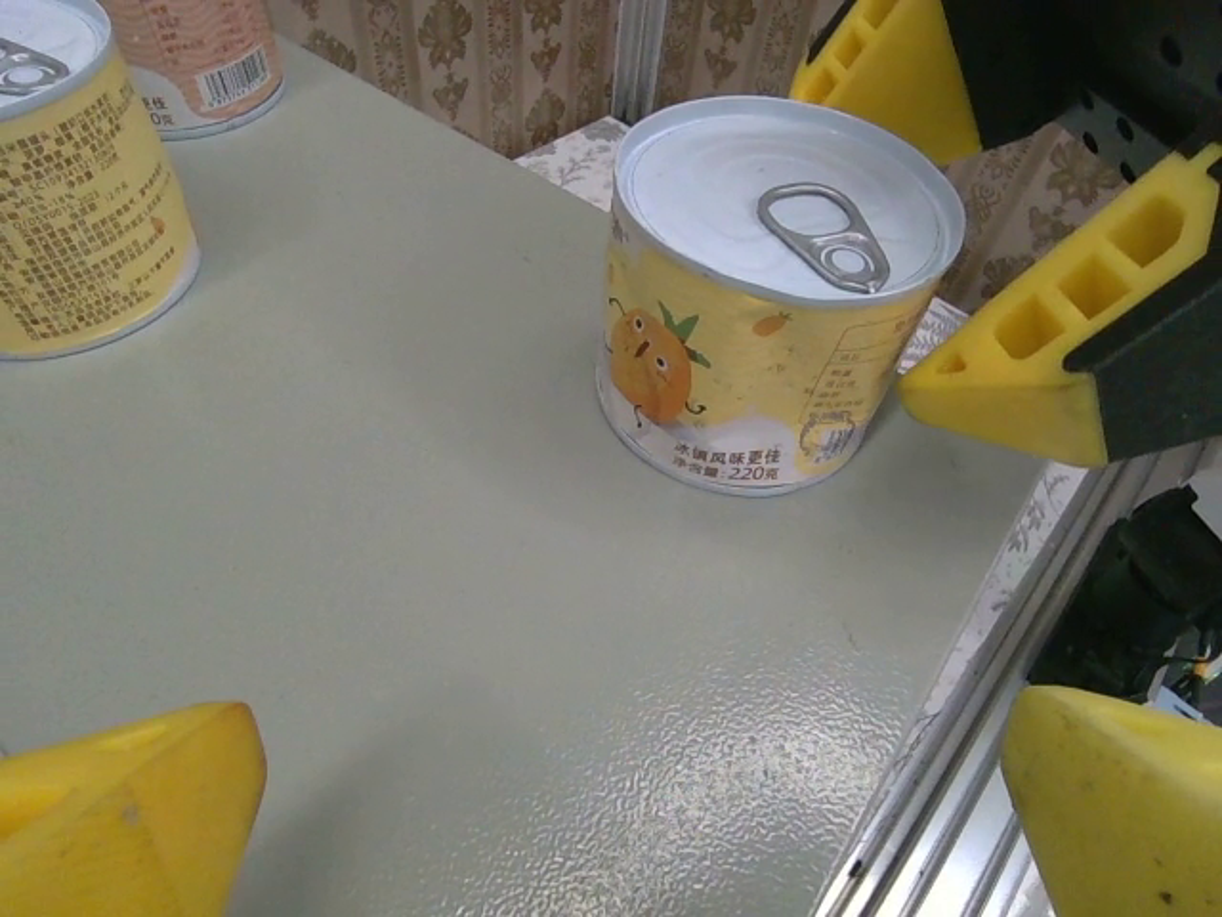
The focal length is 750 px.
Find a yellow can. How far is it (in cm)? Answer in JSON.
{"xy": [787, 237], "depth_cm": 14.4}
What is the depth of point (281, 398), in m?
0.19
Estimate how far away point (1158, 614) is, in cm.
51.1
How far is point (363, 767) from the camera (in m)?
0.14
